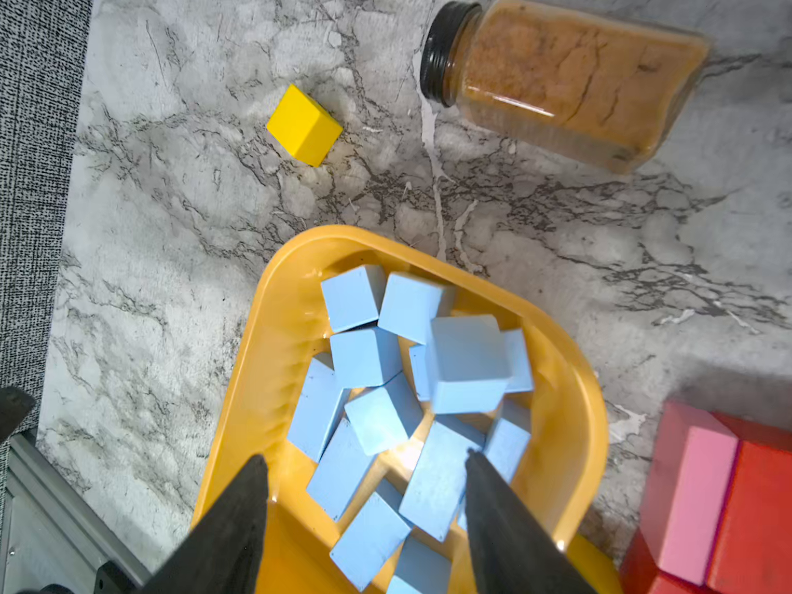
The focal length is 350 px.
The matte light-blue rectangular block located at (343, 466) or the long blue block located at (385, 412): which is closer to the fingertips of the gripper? the long blue block
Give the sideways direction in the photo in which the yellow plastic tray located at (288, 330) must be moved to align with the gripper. right
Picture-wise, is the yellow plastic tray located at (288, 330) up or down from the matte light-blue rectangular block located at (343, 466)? up
